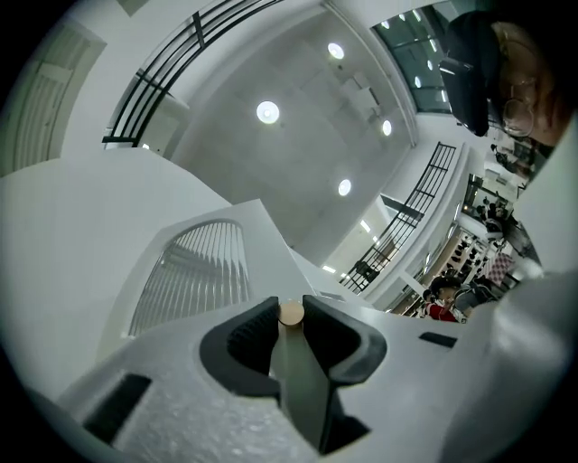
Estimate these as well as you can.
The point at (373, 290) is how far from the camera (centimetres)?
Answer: About 369.8 centimetres.
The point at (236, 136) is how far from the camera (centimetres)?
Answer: About 337.4 centimetres.
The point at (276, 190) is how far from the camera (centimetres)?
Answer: About 462.9 centimetres.
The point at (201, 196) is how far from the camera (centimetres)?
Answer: About 128.5 centimetres.
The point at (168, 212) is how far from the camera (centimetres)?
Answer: About 71.4 centimetres.
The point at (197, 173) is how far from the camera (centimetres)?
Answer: About 351.1 centimetres.
